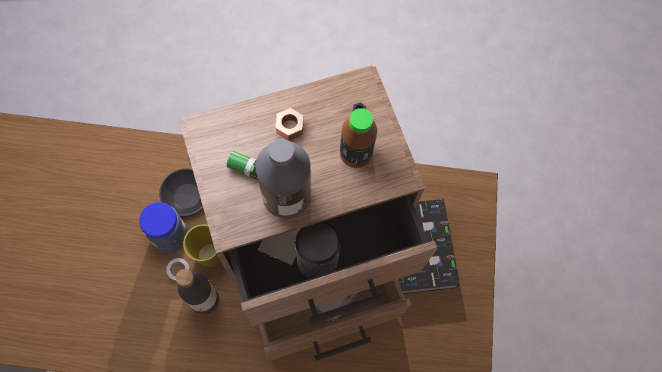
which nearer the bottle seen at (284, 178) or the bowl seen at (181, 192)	the bottle
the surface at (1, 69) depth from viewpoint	236 cm
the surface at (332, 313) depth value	94 cm
